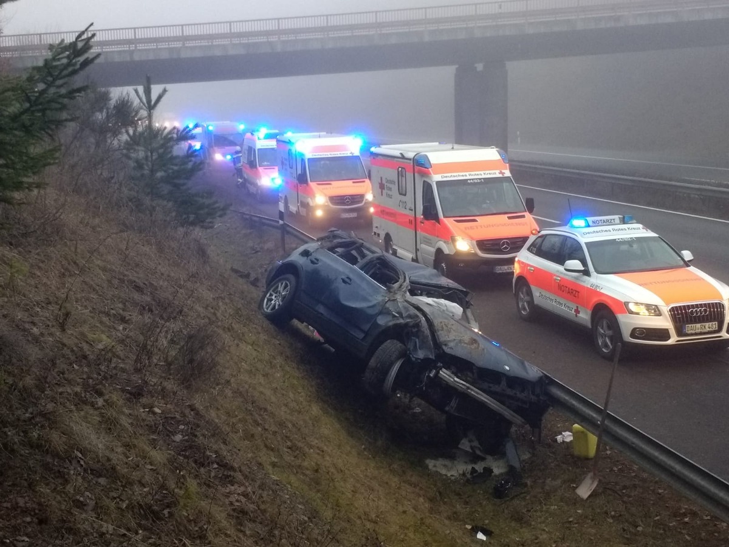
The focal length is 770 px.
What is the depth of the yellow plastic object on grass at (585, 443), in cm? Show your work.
Endpoints: (580, 425), (580, 457)
Physical size ≈ 33.1 cm
Apparent size = 457 - 425 = 32 px
Distance = focal length × physical size / apparent size = 770 × 33.1 / 32 = 796.5 cm
